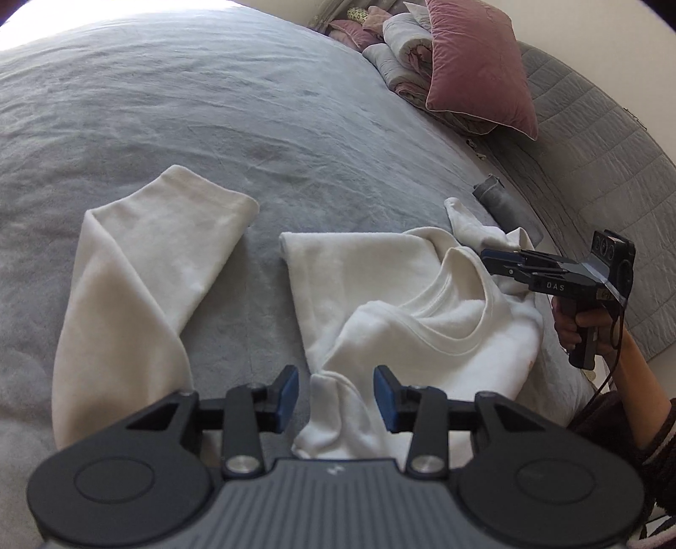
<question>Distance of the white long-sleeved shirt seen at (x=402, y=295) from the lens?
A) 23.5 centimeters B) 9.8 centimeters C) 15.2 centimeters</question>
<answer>A</answer>
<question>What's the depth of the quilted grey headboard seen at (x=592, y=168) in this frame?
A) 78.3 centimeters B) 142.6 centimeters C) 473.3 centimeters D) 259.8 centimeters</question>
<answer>A</answer>
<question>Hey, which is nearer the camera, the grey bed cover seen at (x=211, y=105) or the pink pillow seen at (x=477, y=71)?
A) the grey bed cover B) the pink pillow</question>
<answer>A</answer>
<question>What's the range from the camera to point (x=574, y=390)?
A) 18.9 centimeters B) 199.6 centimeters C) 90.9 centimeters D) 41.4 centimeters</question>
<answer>D</answer>
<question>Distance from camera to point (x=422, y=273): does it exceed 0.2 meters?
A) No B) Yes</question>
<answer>B</answer>
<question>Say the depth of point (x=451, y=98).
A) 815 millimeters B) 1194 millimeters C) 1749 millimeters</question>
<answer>A</answer>
